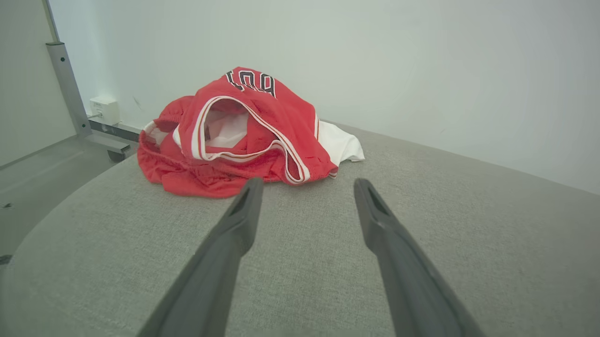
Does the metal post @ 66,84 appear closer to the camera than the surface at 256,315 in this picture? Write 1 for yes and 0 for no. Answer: 0
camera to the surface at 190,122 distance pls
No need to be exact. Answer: About 25 centimeters.
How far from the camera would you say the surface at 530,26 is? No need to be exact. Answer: Close to 52 centimeters.
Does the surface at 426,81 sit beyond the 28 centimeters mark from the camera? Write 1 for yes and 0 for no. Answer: 1
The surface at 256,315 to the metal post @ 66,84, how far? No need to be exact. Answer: 101 centimeters or so.
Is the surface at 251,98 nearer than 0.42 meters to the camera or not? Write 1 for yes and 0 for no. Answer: 1
